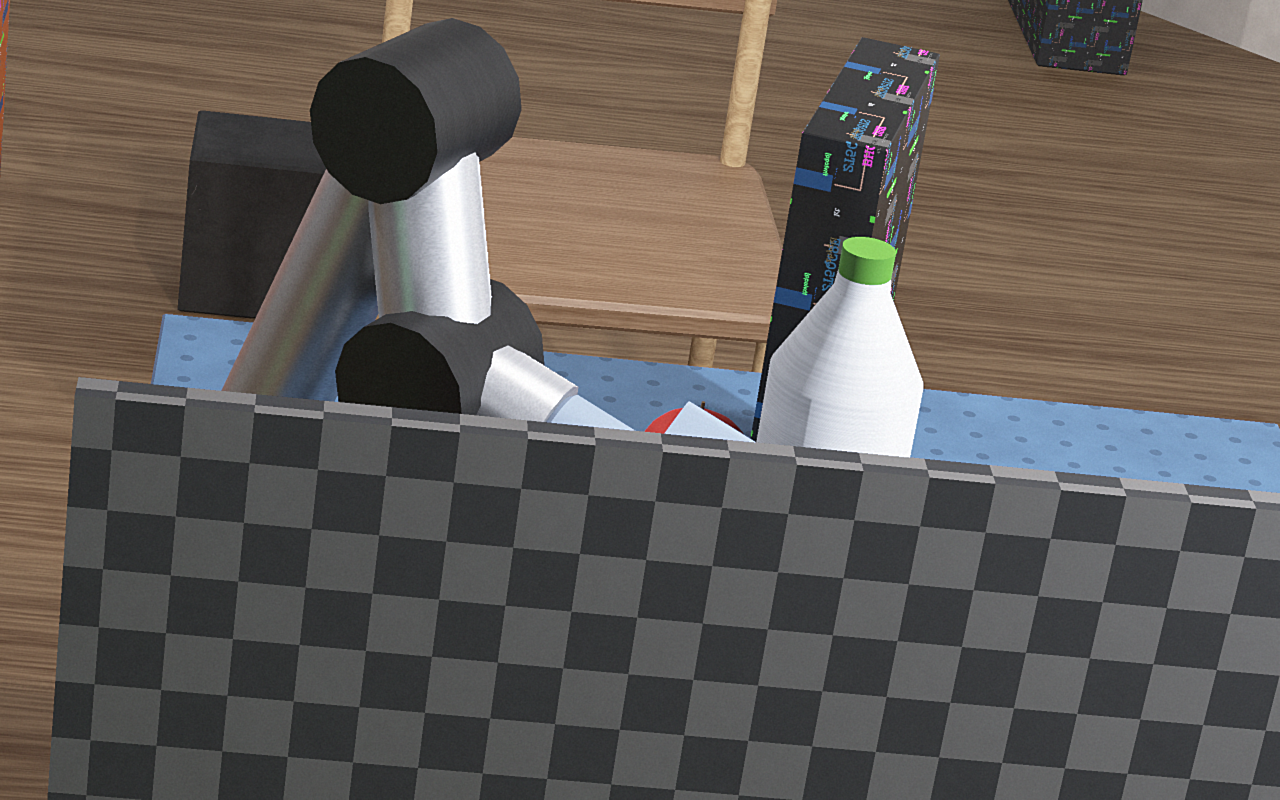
Of the surface at (785, 559) and the surface at (1258, 445), which is a longer way from the camera? -> The surface at (1258, 445), by depth.
How far is the surface at (320, 259) from me, looking through this camera? -> It's about 1.84 metres away.
Can you tell how far the surface at (333, 577) is from the camera? -> Somewhere near 1.65 metres.
Tell me the distance from the viewpoint to the surface at (308, 513). -> About 1.64 metres from the camera.
For this image, is the surface at (161, 493) less than 2.5 metres away from the camera? Reply YES or NO. -> YES
